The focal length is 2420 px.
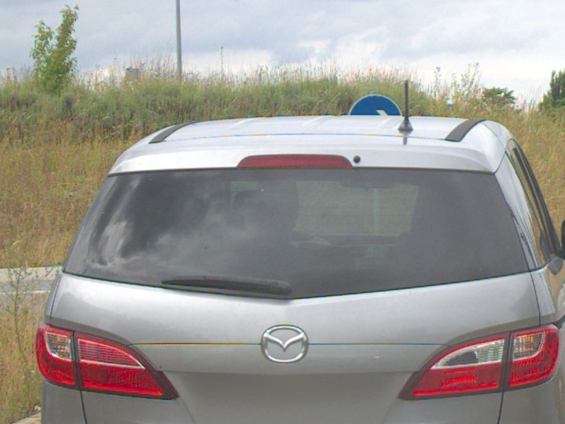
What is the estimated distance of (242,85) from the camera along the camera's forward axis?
31305 millimetres

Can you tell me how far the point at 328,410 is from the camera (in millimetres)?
7154

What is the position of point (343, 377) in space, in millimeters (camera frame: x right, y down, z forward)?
(185, 498, 7314)

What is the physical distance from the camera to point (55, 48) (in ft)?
111

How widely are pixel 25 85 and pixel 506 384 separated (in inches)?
955

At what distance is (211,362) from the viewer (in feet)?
23.5

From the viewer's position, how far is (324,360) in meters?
7.37

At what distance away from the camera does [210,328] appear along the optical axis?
23.5ft

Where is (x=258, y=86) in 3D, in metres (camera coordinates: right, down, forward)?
(-0.32, -1.65, 31.88)

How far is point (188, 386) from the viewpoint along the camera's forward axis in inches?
283

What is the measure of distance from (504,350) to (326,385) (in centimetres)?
54

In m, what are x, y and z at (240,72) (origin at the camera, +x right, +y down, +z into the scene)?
(-0.63, -2.07, 36.16)

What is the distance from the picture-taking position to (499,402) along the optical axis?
7.13 m

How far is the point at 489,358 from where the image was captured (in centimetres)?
717
